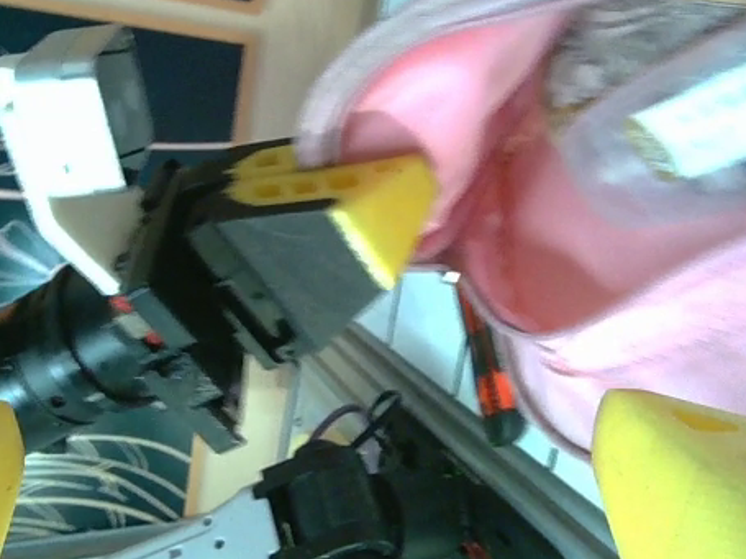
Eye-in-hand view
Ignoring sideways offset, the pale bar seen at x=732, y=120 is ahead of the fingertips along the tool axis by 3.5 inches.
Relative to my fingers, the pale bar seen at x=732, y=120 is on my right.
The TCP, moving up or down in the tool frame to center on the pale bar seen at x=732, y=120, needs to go 0.6 inches up.
